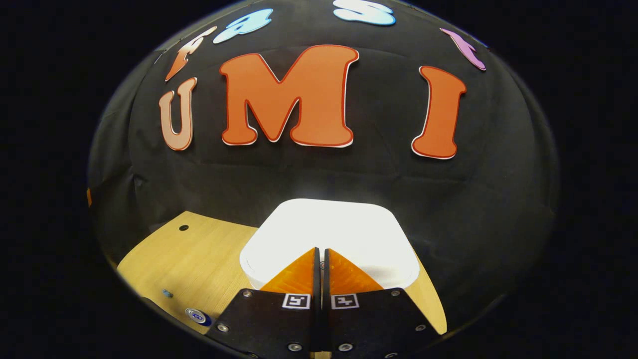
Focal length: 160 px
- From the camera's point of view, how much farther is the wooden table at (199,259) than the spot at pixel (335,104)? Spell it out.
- fifty millimetres
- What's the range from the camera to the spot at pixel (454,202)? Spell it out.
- three hundred seventy-one millimetres
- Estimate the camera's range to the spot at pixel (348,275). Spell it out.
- ninety-six millimetres
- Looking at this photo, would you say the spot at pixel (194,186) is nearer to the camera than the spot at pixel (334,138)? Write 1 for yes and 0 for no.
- 0
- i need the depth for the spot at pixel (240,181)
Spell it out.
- four hundred thirty millimetres
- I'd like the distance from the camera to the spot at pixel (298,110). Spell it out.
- three hundred sixteen millimetres
